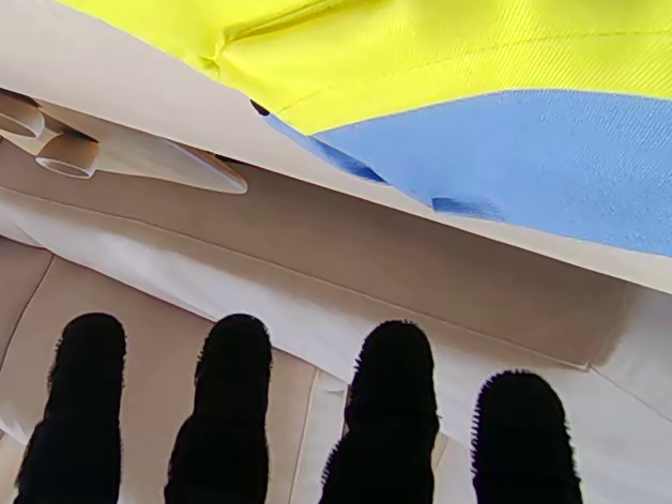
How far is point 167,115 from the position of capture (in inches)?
21.61

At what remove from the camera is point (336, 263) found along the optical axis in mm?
572

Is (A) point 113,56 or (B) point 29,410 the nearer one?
(A) point 113,56

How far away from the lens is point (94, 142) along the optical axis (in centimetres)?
71.1

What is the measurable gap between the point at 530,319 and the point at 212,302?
0.958ft

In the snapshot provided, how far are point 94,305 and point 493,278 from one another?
420 millimetres

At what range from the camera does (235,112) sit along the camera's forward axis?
1.564ft

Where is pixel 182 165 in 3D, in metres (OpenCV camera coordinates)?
(-0.176, -0.100, 0.649)

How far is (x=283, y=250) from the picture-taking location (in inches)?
23.16

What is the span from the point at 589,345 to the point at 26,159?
695 mm

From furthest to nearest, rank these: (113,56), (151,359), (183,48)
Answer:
1. (151,359)
2. (113,56)
3. (183,48)

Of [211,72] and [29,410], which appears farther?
[29,410]

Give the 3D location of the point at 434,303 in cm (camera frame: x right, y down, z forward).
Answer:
(8.2, 4.5, 54.5)

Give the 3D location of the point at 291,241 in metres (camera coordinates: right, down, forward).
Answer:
(-0.047, -0.011, 0.592)

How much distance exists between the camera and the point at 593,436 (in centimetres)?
52.6

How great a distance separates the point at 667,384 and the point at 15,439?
0.630 meters

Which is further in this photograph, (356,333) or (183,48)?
(356,333)

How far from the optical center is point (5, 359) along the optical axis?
2.104ft

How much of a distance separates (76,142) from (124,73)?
282mm

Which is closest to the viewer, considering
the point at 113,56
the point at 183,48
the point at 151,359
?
the point at 183,48

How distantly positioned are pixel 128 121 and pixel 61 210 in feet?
0.536

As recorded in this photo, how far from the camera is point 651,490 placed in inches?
20.43

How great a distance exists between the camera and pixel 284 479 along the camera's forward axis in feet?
1.756
